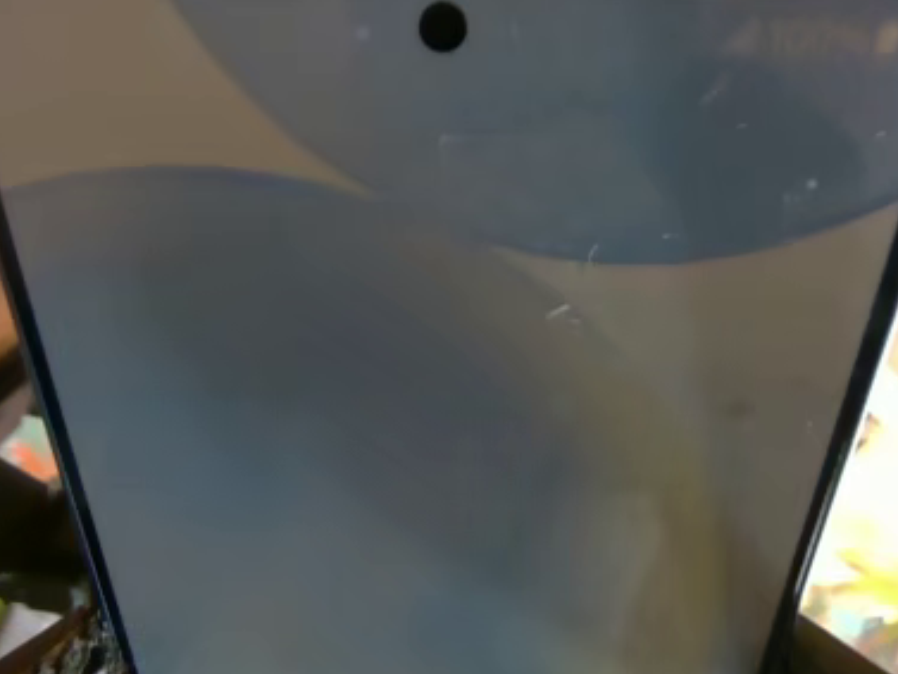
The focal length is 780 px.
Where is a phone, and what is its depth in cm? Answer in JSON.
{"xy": [458, 210], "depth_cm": 6.2}
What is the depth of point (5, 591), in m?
0.456
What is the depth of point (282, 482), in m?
0.075
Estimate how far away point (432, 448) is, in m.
0.072
